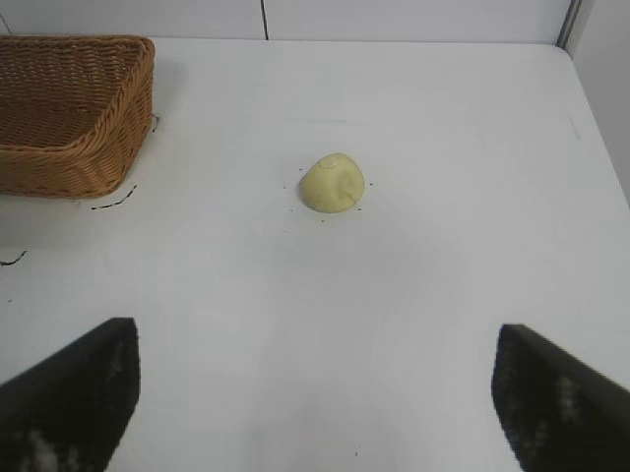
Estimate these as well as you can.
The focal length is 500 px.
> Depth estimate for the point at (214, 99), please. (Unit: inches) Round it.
I'd estimate 24 in.
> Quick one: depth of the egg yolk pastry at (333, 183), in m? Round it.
It's about 0.47 m away.
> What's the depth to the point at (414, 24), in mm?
It's 694 mm away.
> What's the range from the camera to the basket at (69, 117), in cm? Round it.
59 cm or so.
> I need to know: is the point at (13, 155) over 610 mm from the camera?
no
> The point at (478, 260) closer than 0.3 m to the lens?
no
